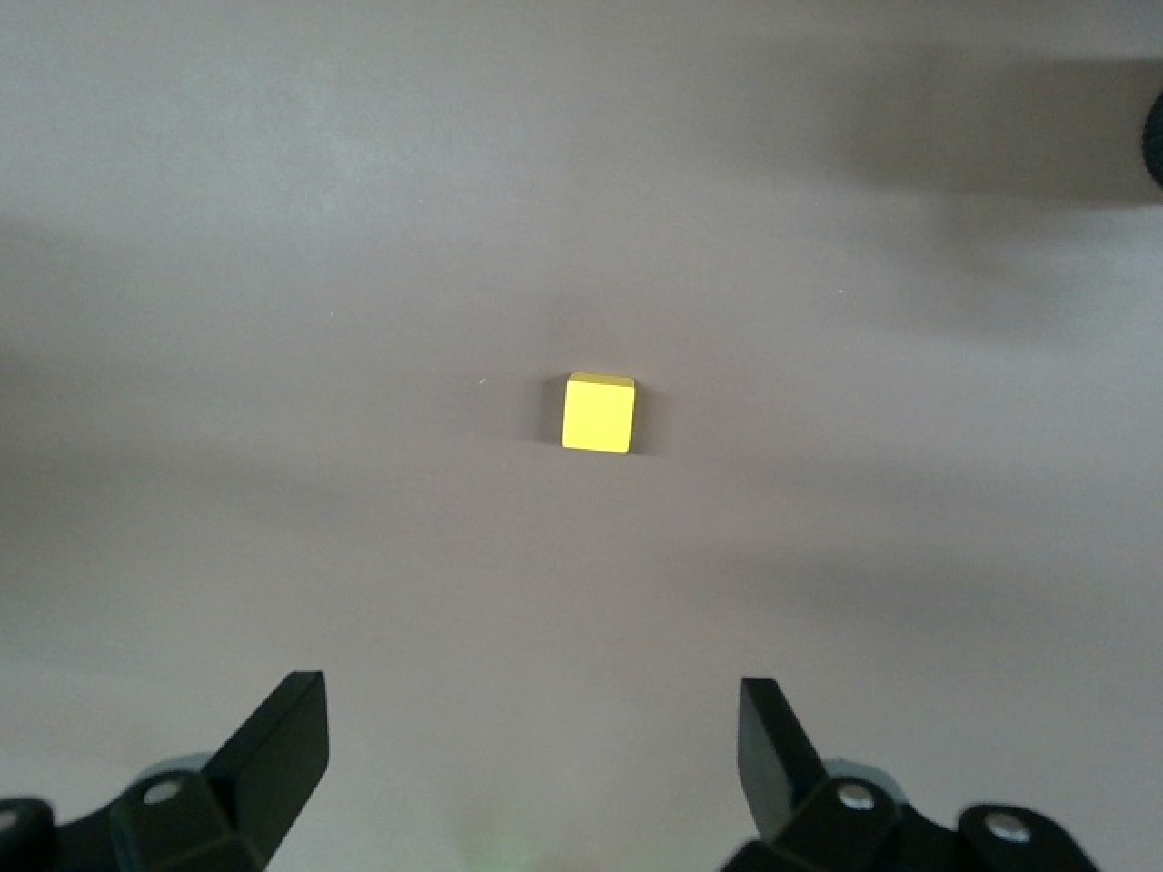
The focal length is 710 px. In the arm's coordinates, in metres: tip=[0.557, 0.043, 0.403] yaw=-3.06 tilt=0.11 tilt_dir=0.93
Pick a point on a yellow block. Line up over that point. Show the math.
Yellow block: pixel (600, 400)
Where the gripper would land: (600, 425)
Offset right in the image ≈ 0.000 m
Offset up in the image ≈ 0.018 m
Image right, in the arm's axes = (cos(yaw), sin(yaw)) = (cos(-3.06), sin(-3.06)) = (-0.997, -0.082)
Image up, in the arm's axes = (-sin(yaw), cos(yaw)) = (0.082, -0.997)
Move = offset right * image right + offset up * image up = 0.000 * (-0.997, -0.082) + 0.018 * (0.082, -0.997) = (0.001, -0.018) m
Goal = tip + move = (0.557, 0.043) + (0.001, -0.018) = (0.558, 0.025) m
Length of the move = sqrt(0.001^2 + (-0.018)^2) = 0.018 m
Already lined up (within 0.02 m)? 0.018 < 0.02, so yes
